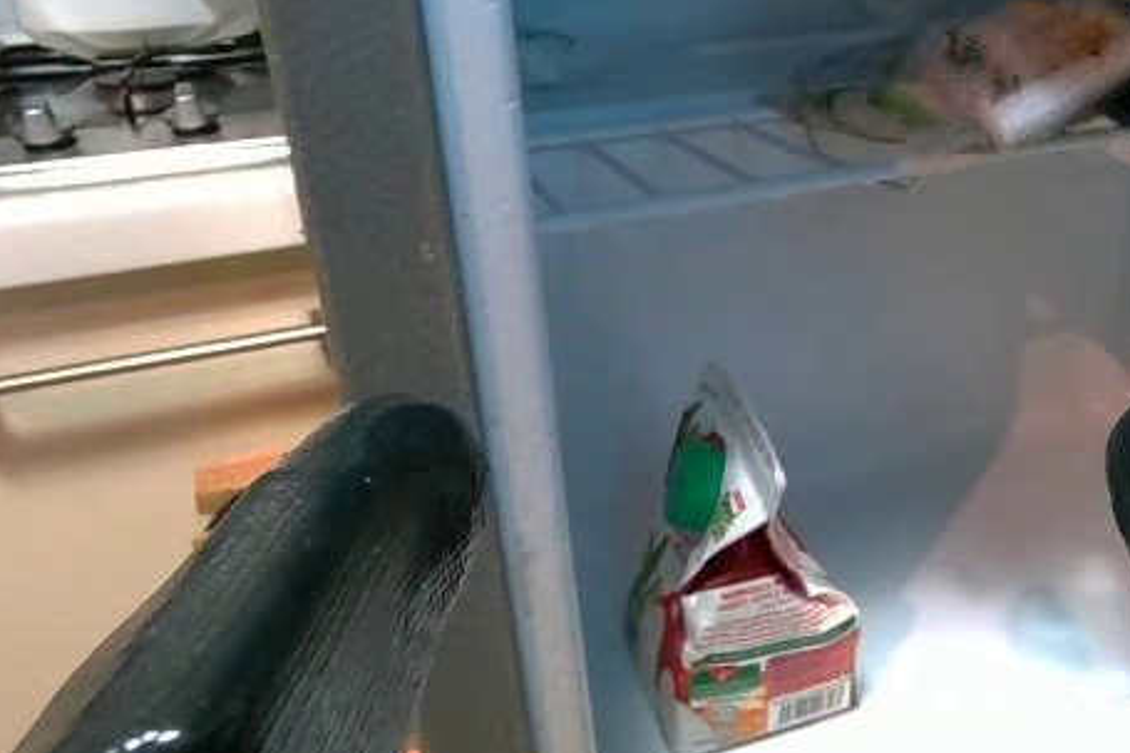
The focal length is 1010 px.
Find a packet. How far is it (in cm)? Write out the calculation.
Pixel: (738, 625)
Opposite edges: (673, 445), (782, 728)
Apparent span = sqrt((782 - 673)**2 + (728 - 445)**2) = 303 px
Physical span ~ 10.0 cm
Depth = focal length * physical span / apparent span = 1010 * 10.0 / 303 = 33.3 cm
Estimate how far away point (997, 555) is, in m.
0.407
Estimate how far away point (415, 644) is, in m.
0.084
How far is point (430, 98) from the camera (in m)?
0.153
